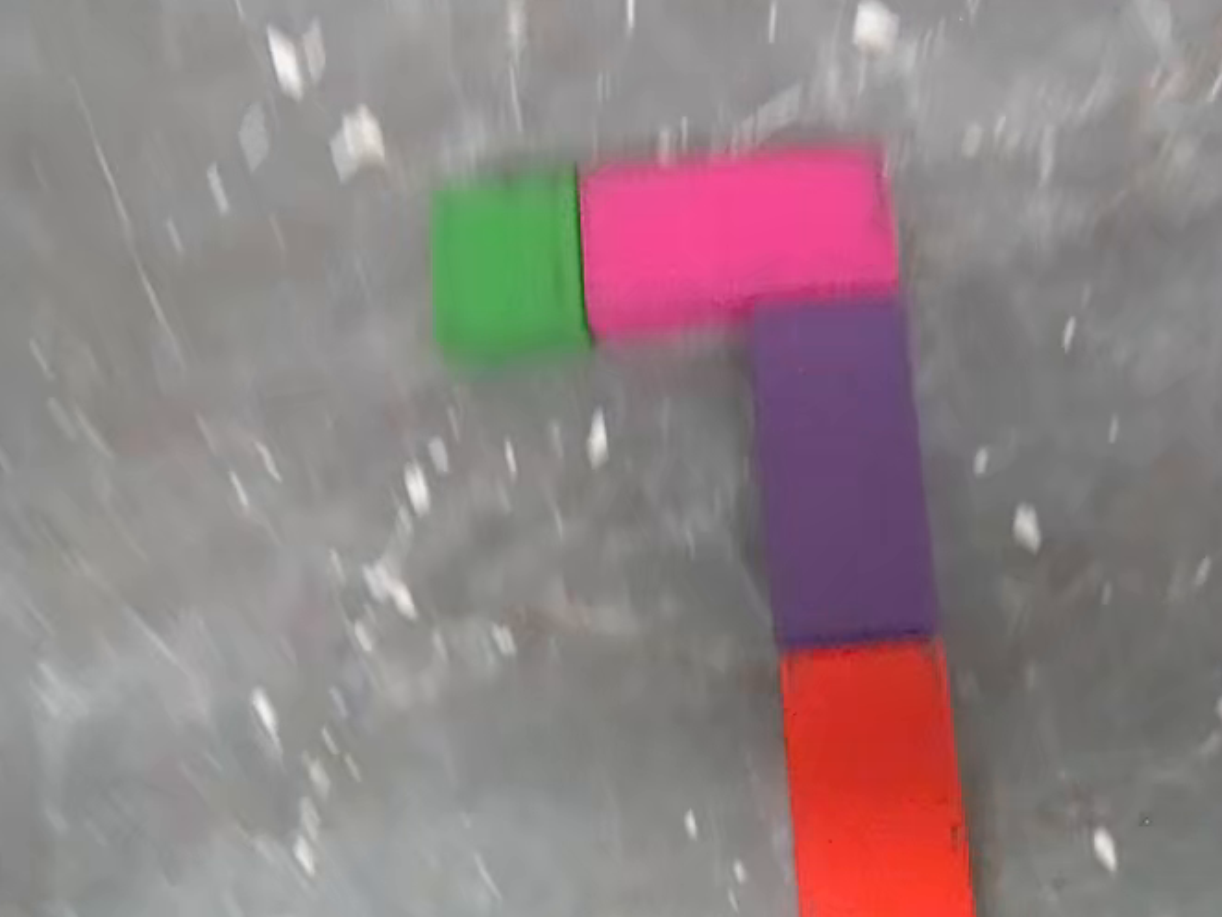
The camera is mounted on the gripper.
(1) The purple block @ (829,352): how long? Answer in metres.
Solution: 0.059 metres
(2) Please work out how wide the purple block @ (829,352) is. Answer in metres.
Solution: 0.030 metres
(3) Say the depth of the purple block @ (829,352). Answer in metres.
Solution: 0.232 metres
